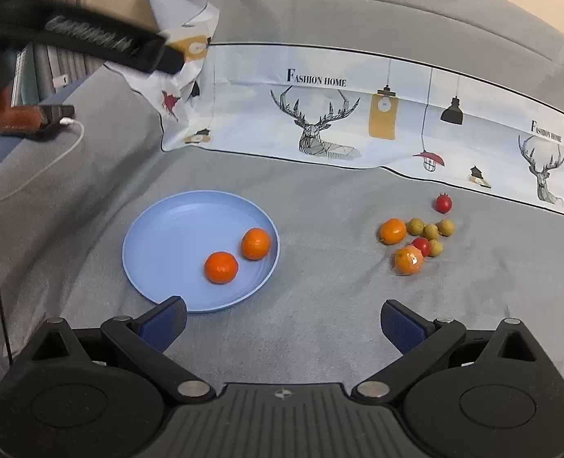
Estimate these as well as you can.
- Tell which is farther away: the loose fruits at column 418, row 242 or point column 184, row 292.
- The loose fruits at column 418, row 242
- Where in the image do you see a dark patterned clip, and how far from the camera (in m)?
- I don't see a dark patterned clip.
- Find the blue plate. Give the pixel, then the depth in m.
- column 165, row 242, 0.378 m
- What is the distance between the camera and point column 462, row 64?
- About 0.514 m
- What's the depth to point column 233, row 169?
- About 0.515 m
